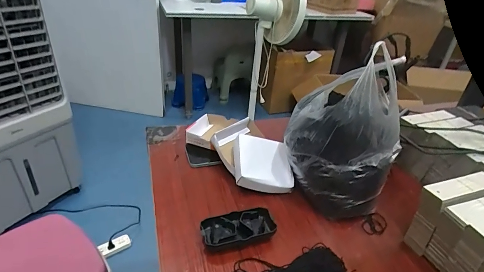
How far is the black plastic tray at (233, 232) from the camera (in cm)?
45.6
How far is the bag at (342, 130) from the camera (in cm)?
49.9
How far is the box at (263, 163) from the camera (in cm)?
55.9
